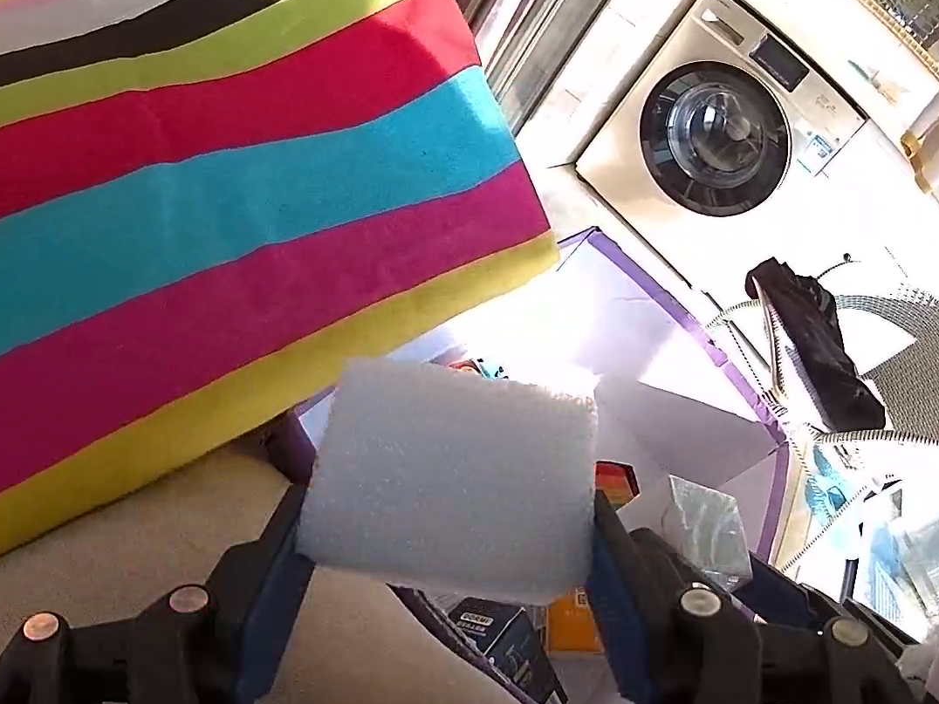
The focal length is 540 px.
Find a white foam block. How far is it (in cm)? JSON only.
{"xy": [454, 481], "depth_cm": 10.2}
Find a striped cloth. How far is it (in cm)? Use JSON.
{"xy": [118, 181], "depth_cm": 18.2}
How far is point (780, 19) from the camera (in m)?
1.107
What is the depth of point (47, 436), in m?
0.122
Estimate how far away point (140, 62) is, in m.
0.232
